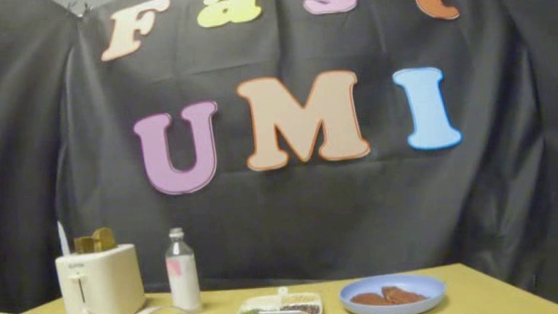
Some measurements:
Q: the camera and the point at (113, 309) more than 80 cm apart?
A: No
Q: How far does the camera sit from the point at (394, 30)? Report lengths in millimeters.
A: Looks like 1016 mm.
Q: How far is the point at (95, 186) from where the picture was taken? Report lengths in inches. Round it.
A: Its depth is about 41 in.
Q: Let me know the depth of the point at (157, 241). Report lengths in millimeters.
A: Depth: 983 mm.
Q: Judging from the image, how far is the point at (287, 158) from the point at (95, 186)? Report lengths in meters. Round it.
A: Around 0.67 m, point to point.
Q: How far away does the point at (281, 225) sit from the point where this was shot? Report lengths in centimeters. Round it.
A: It's about 95 cm away.
